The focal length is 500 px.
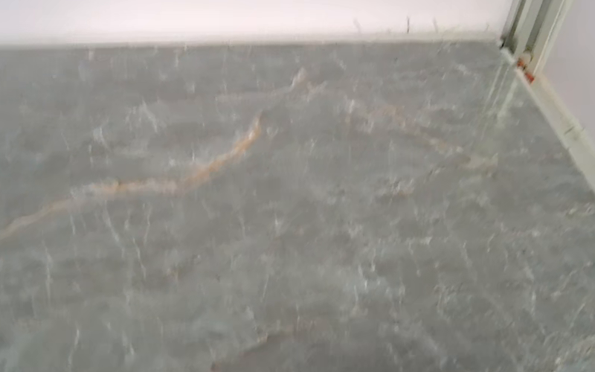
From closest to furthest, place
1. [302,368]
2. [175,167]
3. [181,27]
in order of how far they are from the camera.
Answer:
[302,368] → [175,167] → [181,27]

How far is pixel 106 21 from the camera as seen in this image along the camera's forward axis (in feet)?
1.43

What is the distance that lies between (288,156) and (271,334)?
123 mm

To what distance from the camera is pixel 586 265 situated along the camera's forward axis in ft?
0.93

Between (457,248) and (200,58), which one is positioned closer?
(457,248)

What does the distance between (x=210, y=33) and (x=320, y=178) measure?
0.19 m

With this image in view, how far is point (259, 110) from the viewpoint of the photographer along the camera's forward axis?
0.36 m

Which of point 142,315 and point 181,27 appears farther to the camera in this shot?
point 181,27

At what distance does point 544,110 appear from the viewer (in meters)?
0.38

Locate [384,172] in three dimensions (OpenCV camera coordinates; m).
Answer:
(0.058, -0.008, 0.327)

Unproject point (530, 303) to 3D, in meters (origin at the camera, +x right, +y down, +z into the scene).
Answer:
(0.126, 0.059, 0.264)

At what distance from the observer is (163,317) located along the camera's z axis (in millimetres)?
253

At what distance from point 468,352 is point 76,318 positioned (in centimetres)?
19.5

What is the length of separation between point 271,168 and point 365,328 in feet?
0.39

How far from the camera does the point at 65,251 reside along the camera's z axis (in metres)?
0.28

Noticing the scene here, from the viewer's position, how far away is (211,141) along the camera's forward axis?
1.122 feet

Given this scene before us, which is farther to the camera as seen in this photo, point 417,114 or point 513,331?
point 417,114

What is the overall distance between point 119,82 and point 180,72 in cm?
4.6

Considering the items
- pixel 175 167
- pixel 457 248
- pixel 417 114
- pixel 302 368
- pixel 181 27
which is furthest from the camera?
pixel 181 27

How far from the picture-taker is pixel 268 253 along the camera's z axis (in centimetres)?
28.1

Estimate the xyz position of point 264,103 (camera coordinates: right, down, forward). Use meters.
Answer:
(-0.024, -0.056, 0.371)

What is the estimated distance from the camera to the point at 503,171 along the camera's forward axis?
1.092 ft
